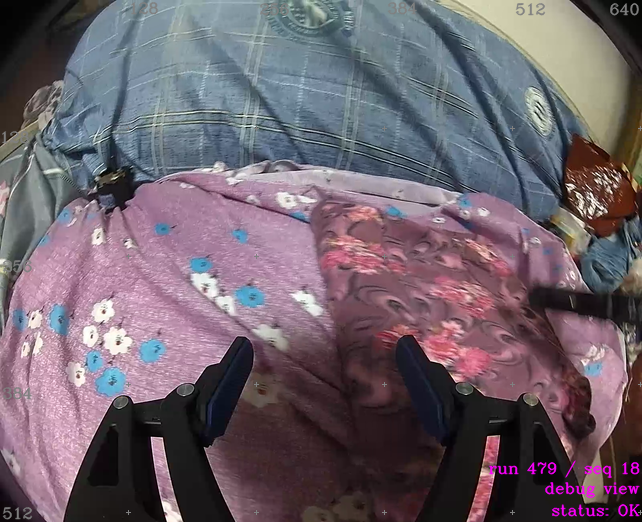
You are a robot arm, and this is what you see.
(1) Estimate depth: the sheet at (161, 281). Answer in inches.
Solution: 6.5 inches
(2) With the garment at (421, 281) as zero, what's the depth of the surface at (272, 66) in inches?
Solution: 2.6 inches
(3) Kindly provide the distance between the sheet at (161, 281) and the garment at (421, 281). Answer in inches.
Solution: 7.9 inches
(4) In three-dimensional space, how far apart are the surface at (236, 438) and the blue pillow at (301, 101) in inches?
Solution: 14.5 inches
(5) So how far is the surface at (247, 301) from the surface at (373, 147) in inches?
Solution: 11.4 inches
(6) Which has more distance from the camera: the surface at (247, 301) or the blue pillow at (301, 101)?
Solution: the blue pillow at (301, 101)
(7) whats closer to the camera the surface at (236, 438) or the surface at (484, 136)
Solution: the surface at (236, 438)
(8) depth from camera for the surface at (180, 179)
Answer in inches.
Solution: 11.1 inches
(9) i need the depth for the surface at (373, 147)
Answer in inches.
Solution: 13.0 inches
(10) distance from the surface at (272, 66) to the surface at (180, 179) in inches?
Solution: 7.9 inches
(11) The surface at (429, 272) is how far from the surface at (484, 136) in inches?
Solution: 13.5 inches
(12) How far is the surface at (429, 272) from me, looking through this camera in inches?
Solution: 7.8 inches
